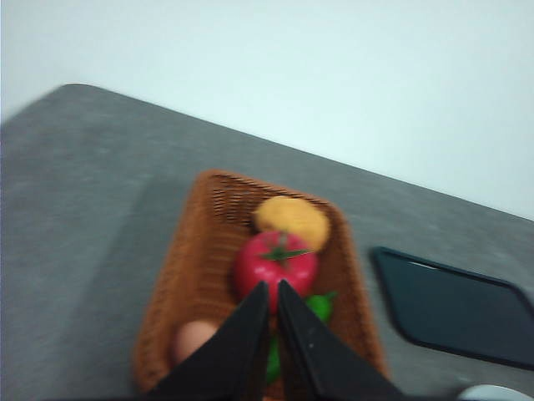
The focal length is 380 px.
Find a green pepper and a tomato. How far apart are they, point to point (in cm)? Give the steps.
Green pepper: at (319, 304), depth ~ 37.3 cm
Tomato: at (273, 256), depth ~ 35.3 cm
Offset in the image plane ~ 6.8 cm
Depth offset = 37.3 - 35.3 = 2.0 cm
Distance = sqrt(offset in the image plane**2 + depth offset**2) = sqrt(6.8**2 + 2.0**2) = 7.1 cm
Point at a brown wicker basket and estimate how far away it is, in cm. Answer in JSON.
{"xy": [193, 290], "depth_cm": 37.2}
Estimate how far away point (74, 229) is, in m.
0.403
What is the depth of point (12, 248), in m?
0.358
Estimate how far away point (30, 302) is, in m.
0.320
